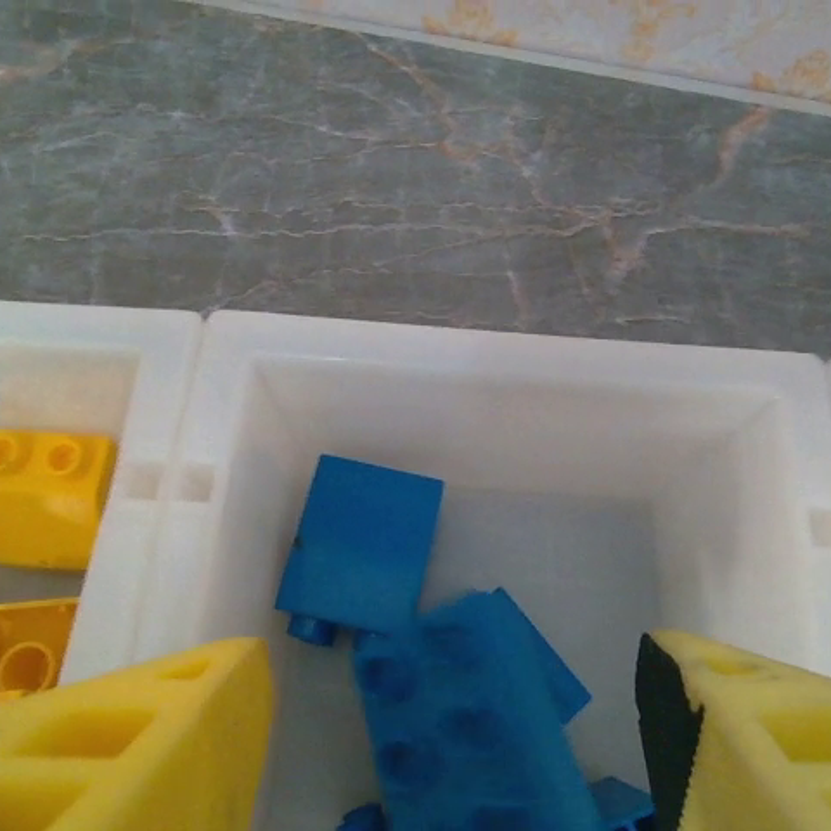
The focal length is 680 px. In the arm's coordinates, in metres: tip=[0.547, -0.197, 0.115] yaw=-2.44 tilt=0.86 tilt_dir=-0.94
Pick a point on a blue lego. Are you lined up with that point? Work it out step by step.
Blue lego: at (354, 572)
Where the gripper would land if lowered vertically: (433, 680)
Error right in the picture ~ -0.017 m
Error up in the picture ~ 0.023 m
Picture right, in the arm's axes = (cos(yaw), sin(yaw)) = (cos(-2.44), sin(-2.44)) = (-0.764, -0.645)
Picture up, in the arm's axes = (-sin(yaw), cos(yaw)) = (0.645, -0.764)
Move = error right * picture right + error up * picture up = -0.017 * (-0.764, -0.645) + 0.023 * (0.645, -0.764) = (0.028, -0.007) m
Target = tip + move = (0.547, -0.197) + (0.028, -0.007) = (0.575, -0.204) m
Length of the move = sqrt(0.028**2 + (-0.007)**2) = 0.029 m
Lined up (within 0.02 m)? 0.029 >= 0.02, so no
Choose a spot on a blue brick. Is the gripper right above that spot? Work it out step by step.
Blue brick: at (570, 693)
Where the gripper would land if lowered vertically: (433, 680)
Error right in the picture ~ 0.031 m
Error up in the picture ~ -0.002 m
Picture right, in the arm's axes = (cos(yaw), sin(yaw)) = (cos(-2.44), sin(-2.44)) = (-0.764, -0.645)
Picture up, in the arm's axes = (-sin(yaw), cos(yaw)) = (0.645, -0.764)
Move = error right * picture right + error up * picture up = 0.031 * (-0.764, -0.645) + (-0.002) * (0.645, -0.764) = (-0.025, -0.018) m
Target = tip + move = (0.547, -0.197) + (-0.025, -0.018) = (0.522, -0.215) m
Length of the move = sqrt((-0.025)**2 + (-0.018)**2) = 0.031 m
Lined up (within 0.02 m)? 0.031 >= 0.02, so no
